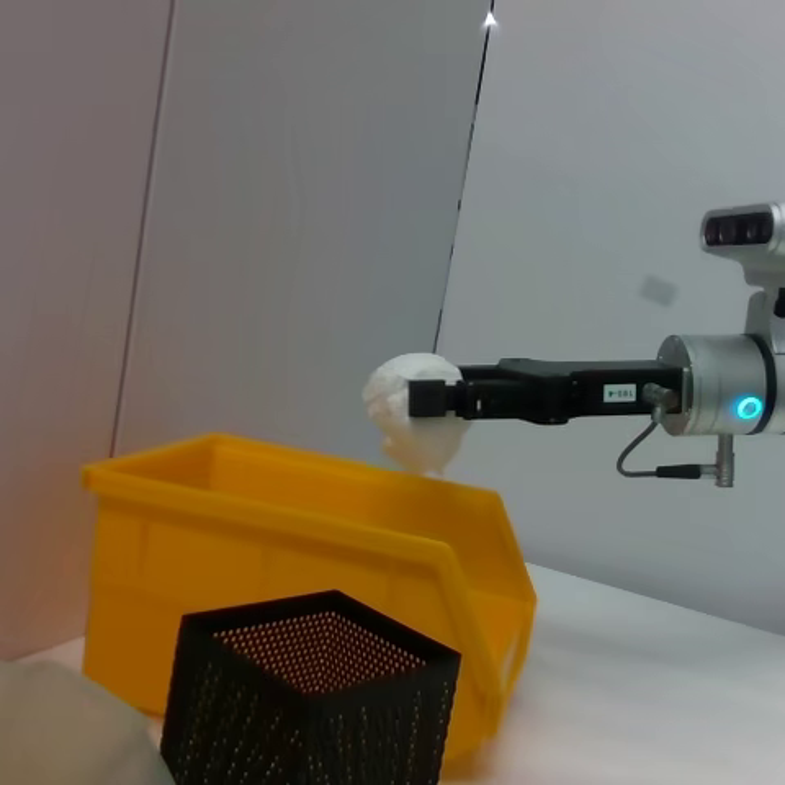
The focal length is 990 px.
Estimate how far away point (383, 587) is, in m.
0.463
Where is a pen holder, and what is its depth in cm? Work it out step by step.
Position in the image: (282, 707)
Opposite edges: (170, 688), (453, 688)
Size in the image = 453 - 170 = 283 px
True size ~ 9.6 cm
Depth = focal length * true size / size in the image = 990 * 9.6 / 283 = 33.6 cm
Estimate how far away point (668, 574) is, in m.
0.868
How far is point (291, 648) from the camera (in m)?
0.384
